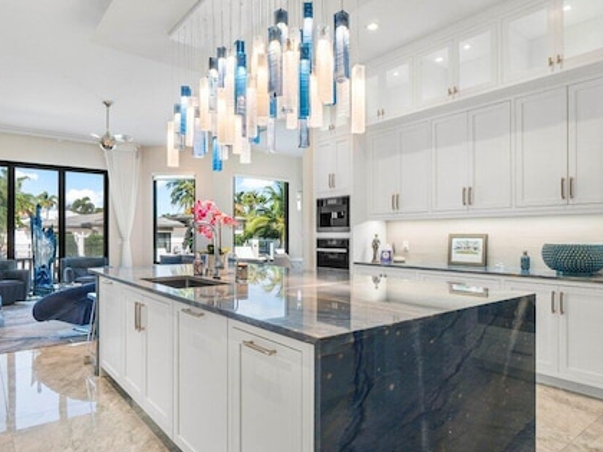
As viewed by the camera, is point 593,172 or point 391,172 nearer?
point 593,172

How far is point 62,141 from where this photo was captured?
26.4 ft

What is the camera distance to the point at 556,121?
344 centimetres

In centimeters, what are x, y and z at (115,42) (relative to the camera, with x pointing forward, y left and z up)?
(382, 168, 166)

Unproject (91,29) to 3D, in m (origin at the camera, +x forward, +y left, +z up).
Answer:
(3.94, 1.97, 1.84)

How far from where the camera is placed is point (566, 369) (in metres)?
3.23

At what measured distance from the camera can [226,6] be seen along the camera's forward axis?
10.4 feet

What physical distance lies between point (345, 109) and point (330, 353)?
201 centimetres

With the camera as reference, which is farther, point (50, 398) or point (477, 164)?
point (477, 164)

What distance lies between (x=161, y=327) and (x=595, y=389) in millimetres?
3045

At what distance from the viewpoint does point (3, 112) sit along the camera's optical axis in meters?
6.49

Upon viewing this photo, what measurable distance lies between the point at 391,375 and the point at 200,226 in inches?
76.4

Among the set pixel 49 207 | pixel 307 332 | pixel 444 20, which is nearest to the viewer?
pixel 307 332

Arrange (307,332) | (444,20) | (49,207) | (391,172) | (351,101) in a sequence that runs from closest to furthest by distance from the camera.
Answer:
(307,332)
(351,101)
(444,20)
(391,172)
(49,207)

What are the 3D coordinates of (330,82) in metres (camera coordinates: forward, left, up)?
(2.60, -0.18, 0.87)

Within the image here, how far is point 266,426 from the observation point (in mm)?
1504

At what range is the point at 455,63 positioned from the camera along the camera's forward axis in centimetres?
385

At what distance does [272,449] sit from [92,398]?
215 centimetres

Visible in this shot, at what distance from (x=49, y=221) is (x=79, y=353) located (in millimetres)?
4784

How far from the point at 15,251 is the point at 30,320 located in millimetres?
2588

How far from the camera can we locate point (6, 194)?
7516 millimetres

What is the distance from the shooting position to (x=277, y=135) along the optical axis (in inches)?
304
